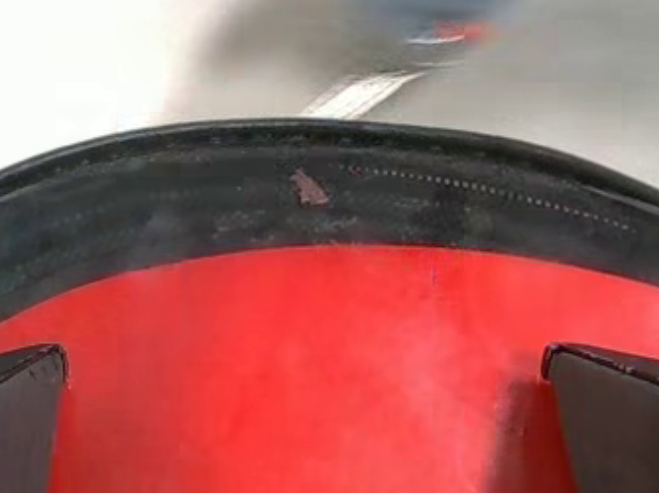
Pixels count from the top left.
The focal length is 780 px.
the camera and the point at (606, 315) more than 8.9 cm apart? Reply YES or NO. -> YES.
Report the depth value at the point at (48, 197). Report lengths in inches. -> 5.2 in.
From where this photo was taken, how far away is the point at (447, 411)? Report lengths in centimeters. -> 11.0 cm.
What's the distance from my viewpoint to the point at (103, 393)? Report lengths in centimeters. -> 11.0 cm.
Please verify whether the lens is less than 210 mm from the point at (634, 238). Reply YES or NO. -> YES.
